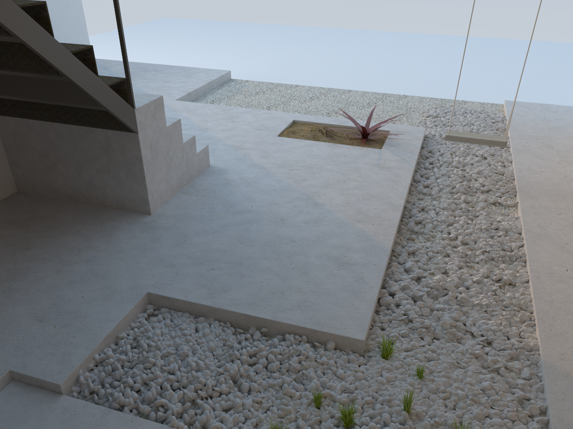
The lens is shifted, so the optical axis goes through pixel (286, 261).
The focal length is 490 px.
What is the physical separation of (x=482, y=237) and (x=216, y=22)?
15.2 meters

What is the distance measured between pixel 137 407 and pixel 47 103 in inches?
75.2

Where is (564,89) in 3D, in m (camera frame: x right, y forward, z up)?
(5.28, 9.37, 3.27)

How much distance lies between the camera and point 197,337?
251 centimetres

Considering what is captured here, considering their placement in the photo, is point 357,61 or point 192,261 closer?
point 192,261

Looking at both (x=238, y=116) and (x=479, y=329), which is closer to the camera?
(x=479, y=329)

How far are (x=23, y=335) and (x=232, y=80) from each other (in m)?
5.56

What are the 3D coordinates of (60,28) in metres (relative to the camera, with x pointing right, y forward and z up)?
(-3.18, 6.96, 3.28)

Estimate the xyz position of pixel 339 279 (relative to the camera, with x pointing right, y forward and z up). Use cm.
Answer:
(30, 281, -10)

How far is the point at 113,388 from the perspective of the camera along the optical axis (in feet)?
7.33

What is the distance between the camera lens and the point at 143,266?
2895mm

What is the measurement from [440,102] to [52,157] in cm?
471

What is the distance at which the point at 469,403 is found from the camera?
2.17 meters

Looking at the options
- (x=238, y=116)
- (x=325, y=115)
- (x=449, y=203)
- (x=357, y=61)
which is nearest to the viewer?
(x=449, y=203)

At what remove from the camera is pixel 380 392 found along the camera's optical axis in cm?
223

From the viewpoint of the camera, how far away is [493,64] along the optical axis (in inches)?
438

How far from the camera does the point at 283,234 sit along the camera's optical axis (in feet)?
10.6

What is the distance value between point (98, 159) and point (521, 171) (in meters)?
3.44

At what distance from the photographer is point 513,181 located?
418 centimetres

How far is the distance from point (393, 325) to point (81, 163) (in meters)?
2.34

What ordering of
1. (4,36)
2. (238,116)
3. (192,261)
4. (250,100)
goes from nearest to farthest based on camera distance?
(4,36) < (192,261) < (238,116) < (250,100)

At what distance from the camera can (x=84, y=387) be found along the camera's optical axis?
2221 mm

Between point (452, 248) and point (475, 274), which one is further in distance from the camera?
point (452, 248)
